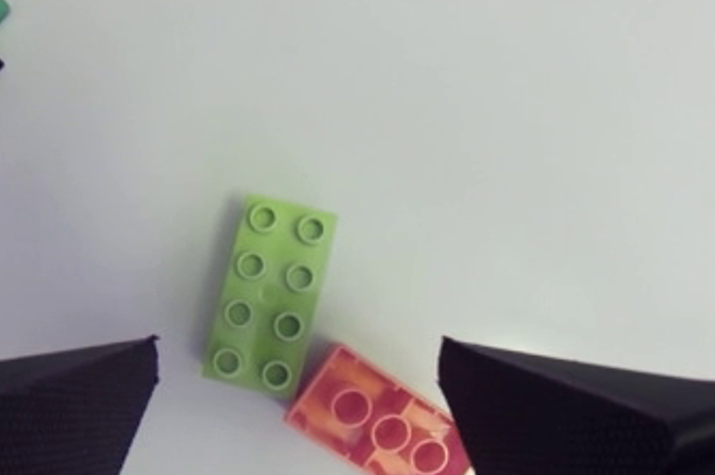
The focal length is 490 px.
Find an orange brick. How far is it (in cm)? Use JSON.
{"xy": [384, 424], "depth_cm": 14.7}
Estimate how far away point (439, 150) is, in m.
0.186
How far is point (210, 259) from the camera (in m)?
0.175
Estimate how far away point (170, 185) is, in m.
0.181
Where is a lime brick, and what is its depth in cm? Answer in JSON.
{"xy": [270, 294], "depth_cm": 15.4}
